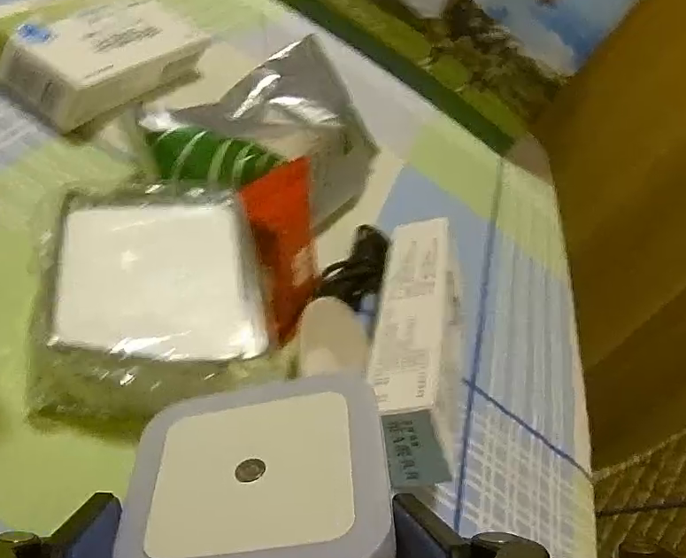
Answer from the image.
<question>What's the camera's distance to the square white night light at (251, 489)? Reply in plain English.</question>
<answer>I'd estimate 5 inches.</answer>
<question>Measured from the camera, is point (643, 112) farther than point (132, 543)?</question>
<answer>yep</answer>
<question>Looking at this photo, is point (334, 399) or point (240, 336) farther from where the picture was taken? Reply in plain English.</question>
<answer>Point (240, 336) sits farther back.</answer>
